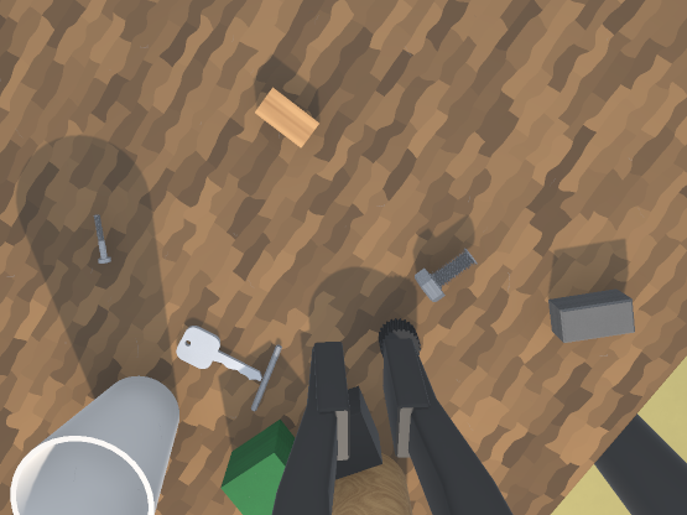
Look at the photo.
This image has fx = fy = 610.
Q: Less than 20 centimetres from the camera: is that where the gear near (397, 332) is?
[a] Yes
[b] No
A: [b] No
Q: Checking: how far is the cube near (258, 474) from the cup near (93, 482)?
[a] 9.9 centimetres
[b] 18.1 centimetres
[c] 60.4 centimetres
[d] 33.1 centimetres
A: [a] 9.9 centimetres
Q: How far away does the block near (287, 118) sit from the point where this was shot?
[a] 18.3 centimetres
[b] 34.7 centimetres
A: [b] 34.7 centimetres
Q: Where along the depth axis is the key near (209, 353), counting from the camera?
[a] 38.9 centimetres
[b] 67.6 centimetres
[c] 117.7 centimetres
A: [a] 38.9 centimetres
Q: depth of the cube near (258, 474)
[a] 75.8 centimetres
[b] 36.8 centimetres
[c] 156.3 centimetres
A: [b] 36.8 centimetres
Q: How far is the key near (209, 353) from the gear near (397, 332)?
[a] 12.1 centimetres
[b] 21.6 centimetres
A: [a] 12.1 centimetres
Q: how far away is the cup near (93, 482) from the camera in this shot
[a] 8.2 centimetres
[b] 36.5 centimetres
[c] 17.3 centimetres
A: [b] 36.5 centimetres
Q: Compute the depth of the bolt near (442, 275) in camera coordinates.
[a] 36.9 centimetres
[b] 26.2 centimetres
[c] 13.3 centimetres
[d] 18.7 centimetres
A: [a] 36.9 centimetres
